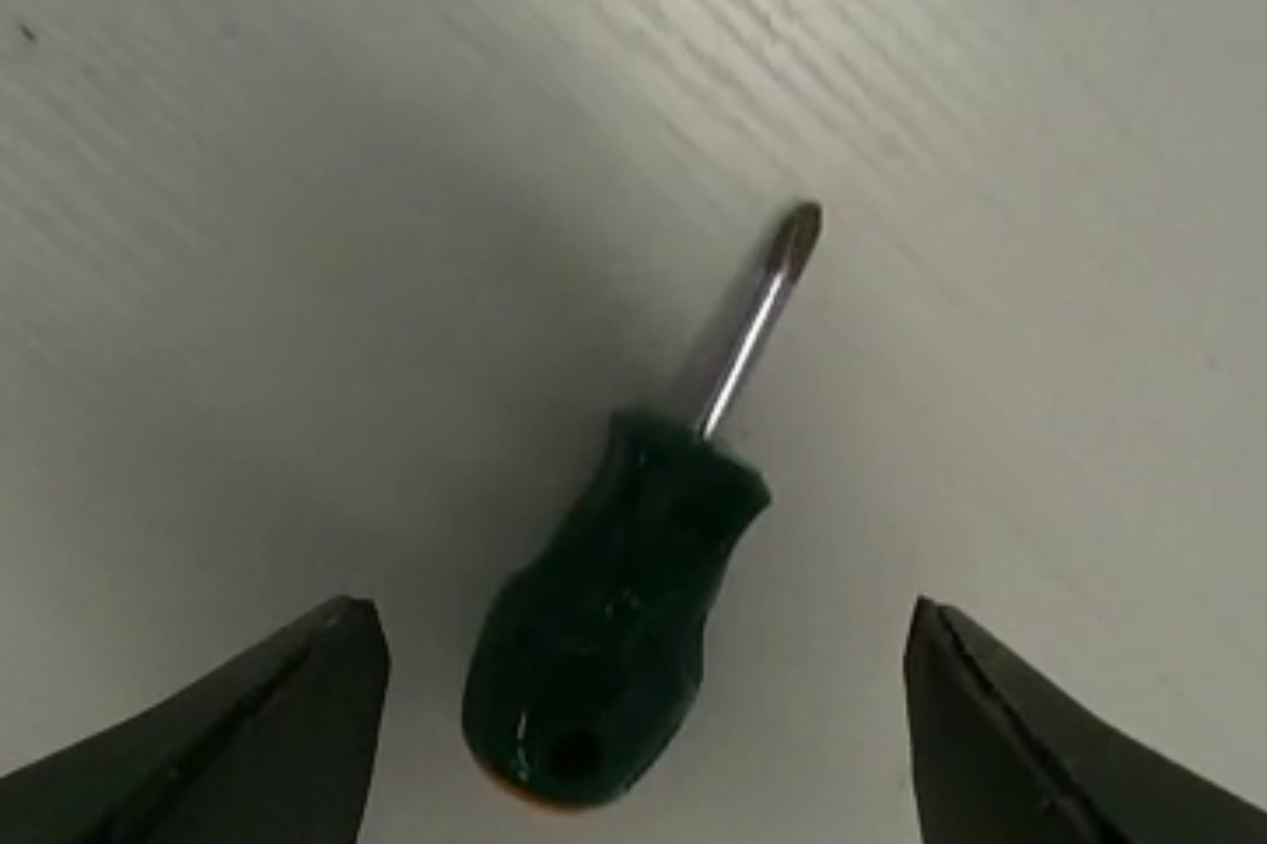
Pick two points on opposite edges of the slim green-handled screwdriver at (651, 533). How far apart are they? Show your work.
Real size ≈ 9.8 cm
Opposite edges: (522, 794), (816, 205)
Size in the image = √((816 − 522)² + (794 − 205)²) = 658 px
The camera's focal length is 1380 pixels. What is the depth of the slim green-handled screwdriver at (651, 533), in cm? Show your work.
Depth = focal length × real size ÷ size in the image = 1380 × 9.8 ÷ 658 = 20.6 cm
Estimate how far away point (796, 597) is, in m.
0.233
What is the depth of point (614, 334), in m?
0.212
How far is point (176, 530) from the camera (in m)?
0.213
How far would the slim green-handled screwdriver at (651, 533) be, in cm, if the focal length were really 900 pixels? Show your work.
Depth = focal length × real size ÷ size in the image = 900 × 9.8 ÷ 658 = 13.4 cm
